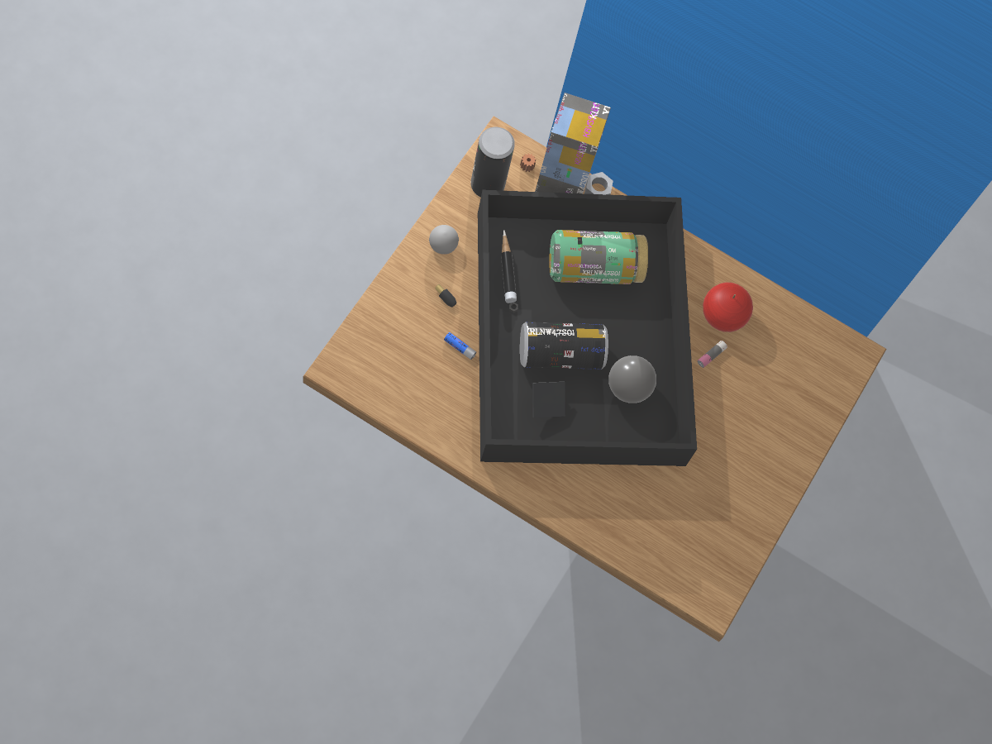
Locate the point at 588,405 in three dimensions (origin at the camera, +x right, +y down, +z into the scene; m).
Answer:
(0.135, 0.049, 2.437)

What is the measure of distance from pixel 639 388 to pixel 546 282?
0.23 metres

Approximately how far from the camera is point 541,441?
7.647 feet

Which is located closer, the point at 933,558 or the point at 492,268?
the point at 492,268

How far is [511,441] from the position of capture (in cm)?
232.6

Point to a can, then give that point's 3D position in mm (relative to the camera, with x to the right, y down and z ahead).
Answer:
(492, 160), at (-5, -309, 2436)

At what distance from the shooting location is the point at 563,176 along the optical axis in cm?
246.5

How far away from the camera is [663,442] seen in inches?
95.57

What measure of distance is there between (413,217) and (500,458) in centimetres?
98.9

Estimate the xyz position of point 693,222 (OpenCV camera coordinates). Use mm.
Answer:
(380, -288, 3213)

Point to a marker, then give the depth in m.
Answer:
(507,271), 2.480 m

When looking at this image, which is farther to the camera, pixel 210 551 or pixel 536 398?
pixel 210 551

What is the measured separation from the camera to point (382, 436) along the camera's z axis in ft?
10.09

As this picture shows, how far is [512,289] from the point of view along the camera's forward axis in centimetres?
246.9

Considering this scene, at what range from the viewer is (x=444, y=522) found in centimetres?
302.8

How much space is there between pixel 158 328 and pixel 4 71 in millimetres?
633

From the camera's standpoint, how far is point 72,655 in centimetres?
286.7

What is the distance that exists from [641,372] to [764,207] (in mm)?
764

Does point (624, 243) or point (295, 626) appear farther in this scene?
point (295, 626)
